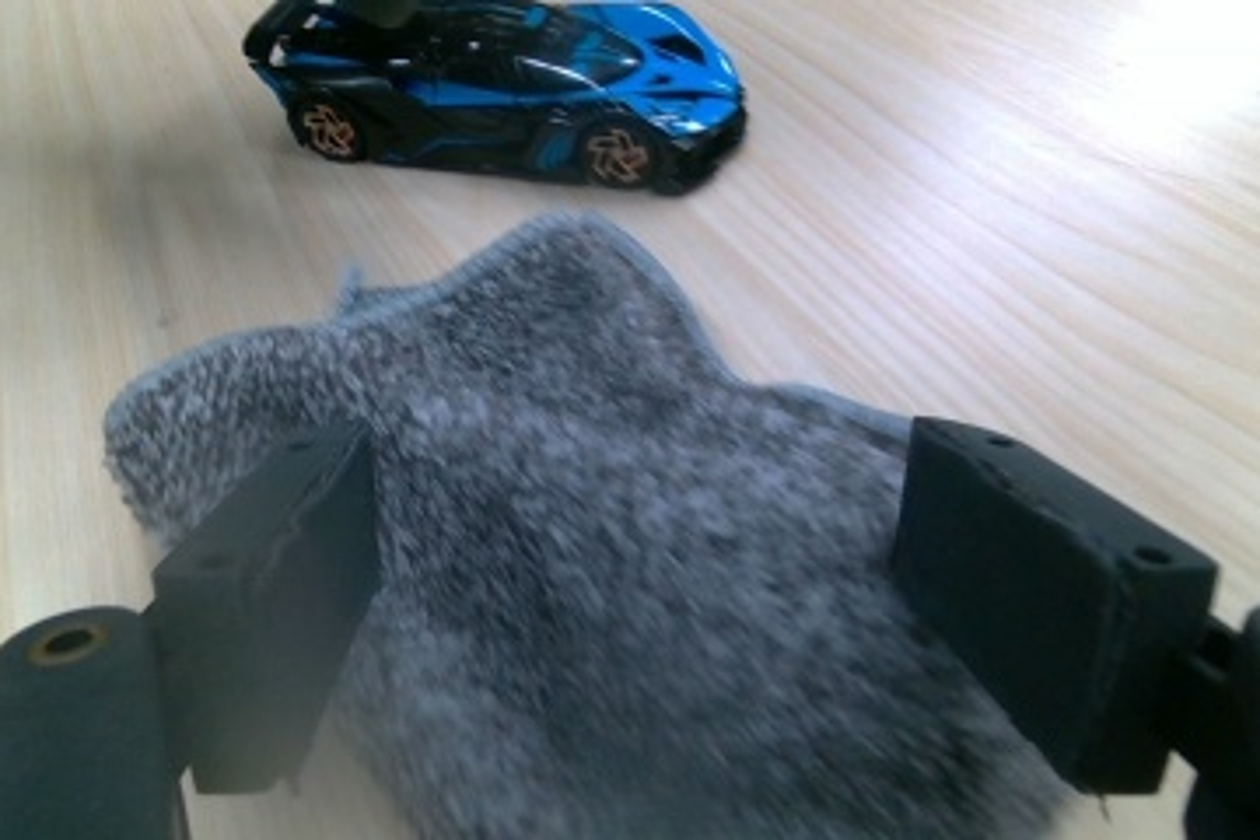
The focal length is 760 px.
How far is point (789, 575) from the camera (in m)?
0.09
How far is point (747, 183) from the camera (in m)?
0.22
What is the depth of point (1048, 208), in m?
0.20
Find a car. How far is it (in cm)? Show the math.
Location: (582, 92)
Endpoints: (270, 87), (742, 99)
Span in the image = √((742 - 270)² + (99 - 87)²) = 472 px
Real span ≈ 14.0 cm
Depth = focal length × real span / span in the image = 760 × 14.0 / 472 = 22.5 cm
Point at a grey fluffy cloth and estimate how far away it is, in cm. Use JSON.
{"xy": [645, 666], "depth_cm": 8.6}
